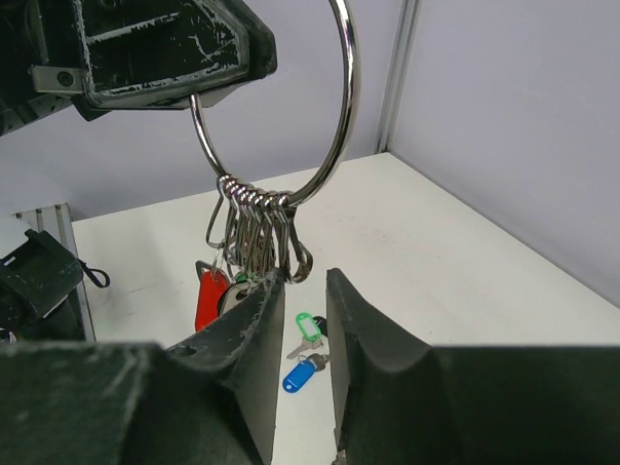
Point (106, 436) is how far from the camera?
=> Approximately 30 millimetres.
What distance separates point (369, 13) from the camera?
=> Approximately 810 millimetres.
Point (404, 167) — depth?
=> Approximately 938 millimetres.
